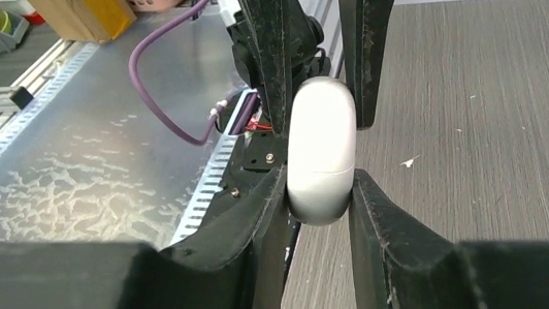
the white earbud at (322, 132) real-world length (mm) ... 45
grip width for the white earbud at (322, 132) (mm) ... 20
